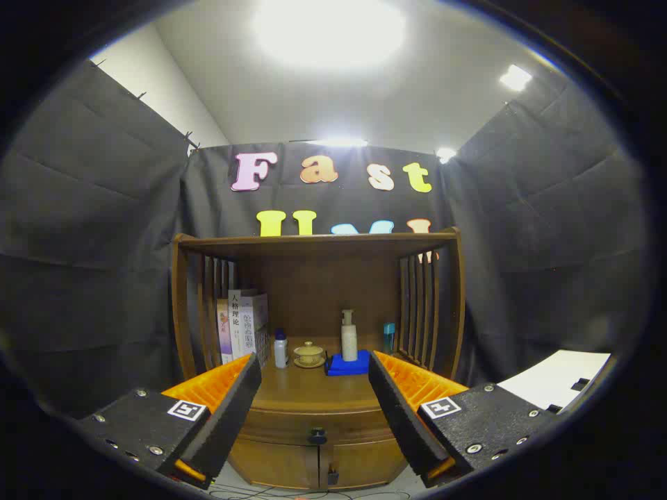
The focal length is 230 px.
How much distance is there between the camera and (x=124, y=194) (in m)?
0.68

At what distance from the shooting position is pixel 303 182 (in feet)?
4.73

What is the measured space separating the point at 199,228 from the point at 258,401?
42.48 inches

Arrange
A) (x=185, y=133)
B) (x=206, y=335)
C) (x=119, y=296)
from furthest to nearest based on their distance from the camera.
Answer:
(x=185, y=133)
(x=119, y=296)
(x=206, y=335)

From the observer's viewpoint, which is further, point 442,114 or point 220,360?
point 442,114

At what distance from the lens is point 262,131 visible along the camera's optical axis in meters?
2.49

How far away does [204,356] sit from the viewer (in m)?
0.41

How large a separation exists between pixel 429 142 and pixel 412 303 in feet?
9.10

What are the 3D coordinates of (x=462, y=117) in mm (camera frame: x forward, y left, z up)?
(1869, -1556, 1784)

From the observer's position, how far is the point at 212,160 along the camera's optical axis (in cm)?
128.4

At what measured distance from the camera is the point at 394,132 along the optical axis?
2.43 metres

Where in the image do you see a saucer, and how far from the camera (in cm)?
(310, 364), 54.4 cm

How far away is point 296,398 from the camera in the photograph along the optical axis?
37.9cm

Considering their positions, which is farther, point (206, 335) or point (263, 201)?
point (263, 201)

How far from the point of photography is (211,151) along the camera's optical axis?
1.30 meters

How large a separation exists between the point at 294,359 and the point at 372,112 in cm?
272.2

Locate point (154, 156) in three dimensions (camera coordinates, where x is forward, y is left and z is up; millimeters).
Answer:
(889, 997, 640)

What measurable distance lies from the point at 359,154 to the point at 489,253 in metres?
1.17
